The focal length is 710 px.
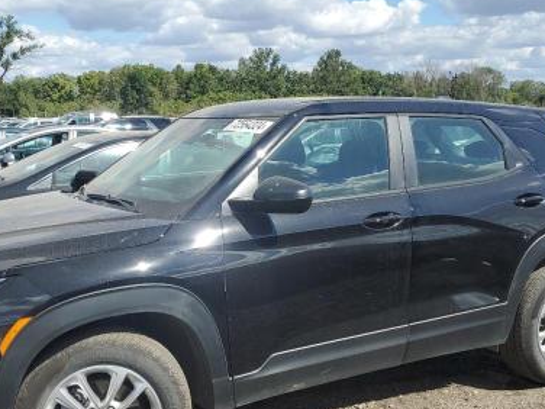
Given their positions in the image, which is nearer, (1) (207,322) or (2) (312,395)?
(1) (207,322)

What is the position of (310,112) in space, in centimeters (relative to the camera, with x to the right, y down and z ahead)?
(21, -51, 394)

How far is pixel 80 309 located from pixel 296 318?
3.58ft

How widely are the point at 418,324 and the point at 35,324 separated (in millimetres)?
2082

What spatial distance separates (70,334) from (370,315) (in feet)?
5.16

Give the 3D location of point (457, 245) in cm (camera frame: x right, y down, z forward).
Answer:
(104, 23, 408)

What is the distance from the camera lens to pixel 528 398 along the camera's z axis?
447 cm

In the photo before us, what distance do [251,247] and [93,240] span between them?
2.48 ft

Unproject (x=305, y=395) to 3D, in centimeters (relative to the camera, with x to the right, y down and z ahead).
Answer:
(20, 118, 444)

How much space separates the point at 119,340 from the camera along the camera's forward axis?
3.16 metres

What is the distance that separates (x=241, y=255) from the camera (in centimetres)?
341

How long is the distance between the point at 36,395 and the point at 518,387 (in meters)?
3.06

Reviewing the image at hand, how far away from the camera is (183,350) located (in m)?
3.37

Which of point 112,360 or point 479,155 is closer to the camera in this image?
point 112,360

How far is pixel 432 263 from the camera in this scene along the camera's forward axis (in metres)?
3.99

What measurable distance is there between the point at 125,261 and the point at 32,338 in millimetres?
512

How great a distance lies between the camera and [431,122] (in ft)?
14.2

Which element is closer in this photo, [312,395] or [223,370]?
[223,370]

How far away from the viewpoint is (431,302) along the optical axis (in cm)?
402

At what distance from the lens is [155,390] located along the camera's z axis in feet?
10.6

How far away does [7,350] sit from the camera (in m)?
2.93
